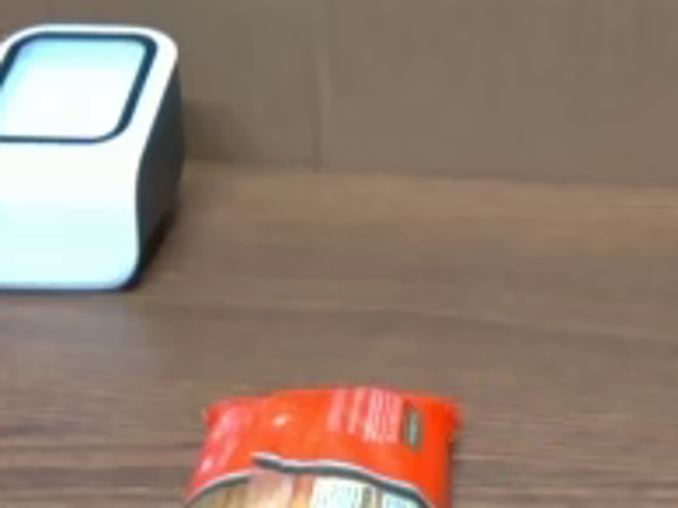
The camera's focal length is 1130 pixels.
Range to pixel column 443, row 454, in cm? I'd say 38.0 cm.
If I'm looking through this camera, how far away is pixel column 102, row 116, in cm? 54.5 cm or so.
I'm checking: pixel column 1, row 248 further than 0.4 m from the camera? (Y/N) Y.
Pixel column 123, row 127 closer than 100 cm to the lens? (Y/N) Y.
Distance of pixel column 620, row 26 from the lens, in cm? 58.0 cm or so.
